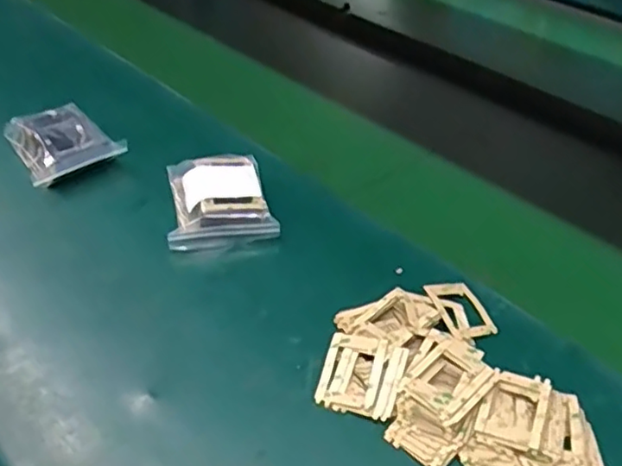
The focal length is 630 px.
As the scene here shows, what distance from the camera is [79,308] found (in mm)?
478

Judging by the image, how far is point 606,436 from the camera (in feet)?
1.315

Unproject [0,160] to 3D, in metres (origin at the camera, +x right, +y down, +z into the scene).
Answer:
(-0.306, -0.071, 0.615)

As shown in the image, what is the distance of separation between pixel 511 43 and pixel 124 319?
5.060ft

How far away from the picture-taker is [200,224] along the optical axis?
1.686 feet

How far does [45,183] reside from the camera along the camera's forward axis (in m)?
0.561

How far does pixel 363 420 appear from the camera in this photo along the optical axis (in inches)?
15.92

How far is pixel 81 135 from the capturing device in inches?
22.97

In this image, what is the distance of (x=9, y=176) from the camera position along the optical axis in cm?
58.7

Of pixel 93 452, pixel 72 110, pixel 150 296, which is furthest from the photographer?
pixel 72 110

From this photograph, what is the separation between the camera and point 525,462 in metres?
0.380

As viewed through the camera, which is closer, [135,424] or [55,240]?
[135,424]

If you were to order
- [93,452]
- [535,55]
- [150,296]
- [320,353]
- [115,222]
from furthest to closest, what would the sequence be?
[535,55], [115,222], [150,296], [320,353], [93,452]

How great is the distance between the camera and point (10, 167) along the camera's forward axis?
23.62 inches

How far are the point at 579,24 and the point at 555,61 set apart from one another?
0.100 m

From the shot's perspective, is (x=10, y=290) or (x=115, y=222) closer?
(x=10, y=290)

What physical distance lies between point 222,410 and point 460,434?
0.499 ft

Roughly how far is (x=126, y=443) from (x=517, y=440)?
0.242 m

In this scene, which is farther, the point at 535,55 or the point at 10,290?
the point at 535,55

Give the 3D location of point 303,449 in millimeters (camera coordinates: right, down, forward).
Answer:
(-5, 134, 388)

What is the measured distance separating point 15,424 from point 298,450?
183 millimetres

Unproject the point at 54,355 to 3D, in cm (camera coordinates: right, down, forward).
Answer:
(-18.2, 8.7, 44.5)

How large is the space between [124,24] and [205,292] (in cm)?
64.5
